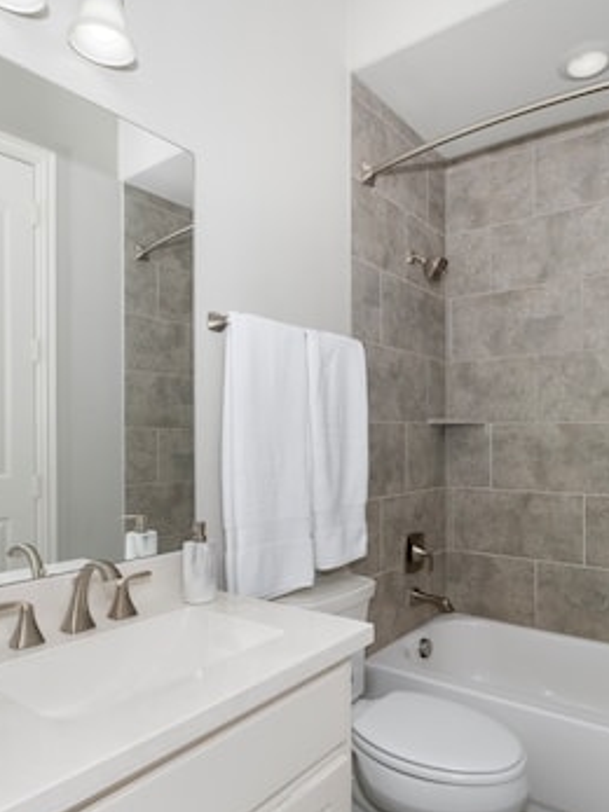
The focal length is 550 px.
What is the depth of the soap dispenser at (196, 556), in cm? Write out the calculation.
Endpoints: (196, 520), (200, 604)
Physical span ≈ 19.0 cm
Span in the image = √((200 − 196)² + (604 − 520)²) = 84 px
Distance from the camera = focal length × physical span / span in the image = 550 × 19.0 / 84 = 124.4 cm
